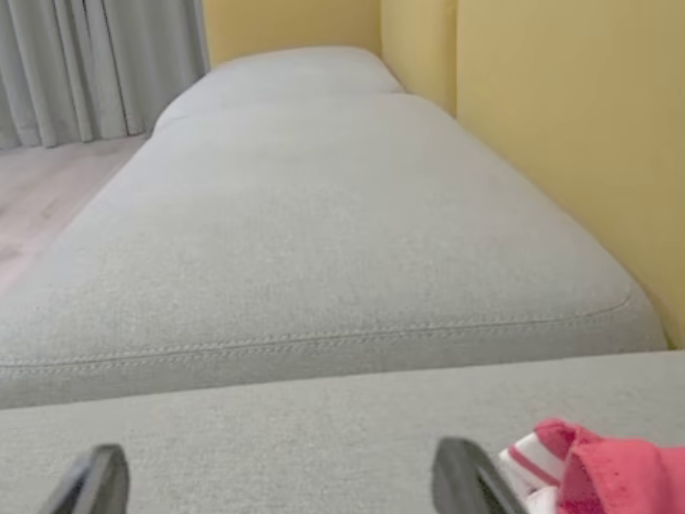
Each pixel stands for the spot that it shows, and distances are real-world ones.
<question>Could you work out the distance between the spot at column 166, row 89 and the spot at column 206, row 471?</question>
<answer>~344.8 cm.</answer>
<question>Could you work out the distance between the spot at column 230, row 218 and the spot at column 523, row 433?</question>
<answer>~43.4 cm.</answer>
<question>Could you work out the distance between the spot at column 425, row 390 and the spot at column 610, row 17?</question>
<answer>~50.5 cm.</answer>
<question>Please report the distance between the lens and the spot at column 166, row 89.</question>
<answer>~356.1 cm.</answer>
